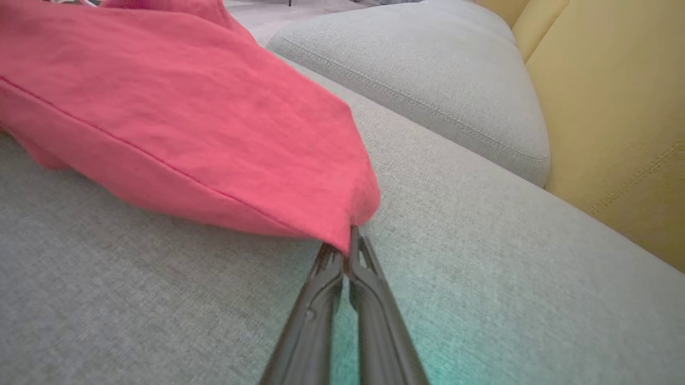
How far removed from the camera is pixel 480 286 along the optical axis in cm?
13.4

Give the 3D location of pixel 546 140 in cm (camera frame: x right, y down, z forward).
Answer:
(36.0, -12.9, 45.8)

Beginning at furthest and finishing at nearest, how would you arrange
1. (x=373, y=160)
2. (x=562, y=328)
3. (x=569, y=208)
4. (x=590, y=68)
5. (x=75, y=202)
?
(x=590, y=68), (x=569, y=208), (x=373, y=160), (x=562, y=328), (x=75, y=202)

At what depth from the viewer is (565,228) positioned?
8.09 inches

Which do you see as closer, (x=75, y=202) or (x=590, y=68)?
(x=75, y=202)

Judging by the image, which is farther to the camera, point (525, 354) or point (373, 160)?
point (373, 160)

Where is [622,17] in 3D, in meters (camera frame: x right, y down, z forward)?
(0.574, -0.405, 0.497)

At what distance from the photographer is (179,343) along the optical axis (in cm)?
8.7

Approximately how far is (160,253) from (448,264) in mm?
133

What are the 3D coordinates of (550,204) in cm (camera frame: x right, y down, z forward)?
(18.3, -0.8, 22.9)

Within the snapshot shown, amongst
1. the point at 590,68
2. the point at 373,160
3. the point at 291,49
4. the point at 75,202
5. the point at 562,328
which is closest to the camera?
the point at 75,202

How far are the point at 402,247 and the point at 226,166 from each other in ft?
0.300

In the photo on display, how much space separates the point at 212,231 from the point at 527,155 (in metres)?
0.469

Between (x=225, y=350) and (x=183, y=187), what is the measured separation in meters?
0.058

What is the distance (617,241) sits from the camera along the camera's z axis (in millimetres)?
223

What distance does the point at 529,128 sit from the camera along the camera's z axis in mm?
442

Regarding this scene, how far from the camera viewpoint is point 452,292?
5.00 inches

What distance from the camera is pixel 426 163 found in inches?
8.15

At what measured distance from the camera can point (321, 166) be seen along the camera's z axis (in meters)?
0.105

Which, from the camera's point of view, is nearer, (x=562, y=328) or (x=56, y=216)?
(x=56, y=216)

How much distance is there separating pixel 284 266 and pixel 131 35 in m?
0.123

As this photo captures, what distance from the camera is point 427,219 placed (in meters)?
0.158
